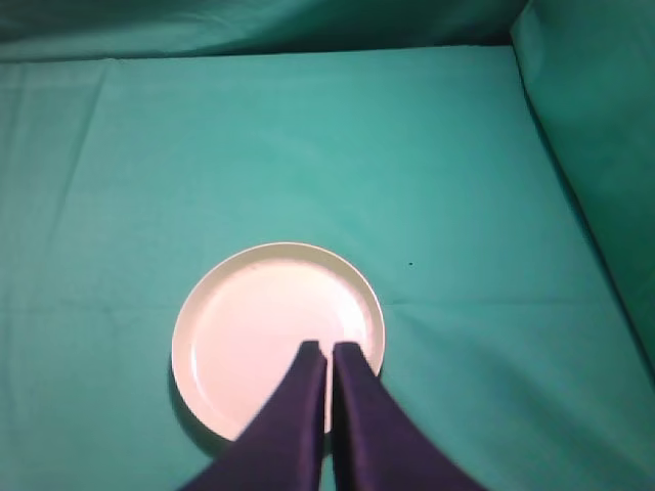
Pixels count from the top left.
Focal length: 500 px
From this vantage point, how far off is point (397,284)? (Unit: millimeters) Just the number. 478
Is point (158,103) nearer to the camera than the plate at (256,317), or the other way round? plate at (256,317)
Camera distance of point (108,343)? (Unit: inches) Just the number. 18.4
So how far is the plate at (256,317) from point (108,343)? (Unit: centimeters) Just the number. 13.8
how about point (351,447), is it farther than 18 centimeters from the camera no
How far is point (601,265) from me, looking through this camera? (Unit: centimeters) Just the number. 47.2
